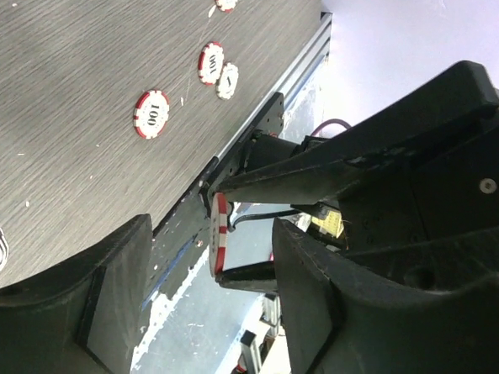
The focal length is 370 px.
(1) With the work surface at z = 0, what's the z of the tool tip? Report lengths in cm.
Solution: Approx. 12.8 centimetres.
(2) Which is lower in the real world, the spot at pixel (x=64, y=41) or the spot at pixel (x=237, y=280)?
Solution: The spot at pixel (x=64, y=41).
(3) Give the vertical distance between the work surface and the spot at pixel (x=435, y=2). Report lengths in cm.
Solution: Approx. 14.9 centimetres.
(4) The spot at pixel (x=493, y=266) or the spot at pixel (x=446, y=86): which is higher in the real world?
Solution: The spot at pixel (x=493, y=266).
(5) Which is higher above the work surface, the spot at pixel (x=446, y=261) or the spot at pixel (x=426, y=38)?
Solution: The spot at pixel (x=446, y=261).
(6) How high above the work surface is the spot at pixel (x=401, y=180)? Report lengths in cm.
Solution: Approx. 19.0 centimetres.
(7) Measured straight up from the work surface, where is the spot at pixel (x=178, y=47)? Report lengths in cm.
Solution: Approx. 0.0 centimetres.
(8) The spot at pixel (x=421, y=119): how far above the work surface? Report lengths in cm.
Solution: Approx. 18.9 centimetres.
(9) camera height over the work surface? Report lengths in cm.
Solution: Approx. 19.1 centimetres.
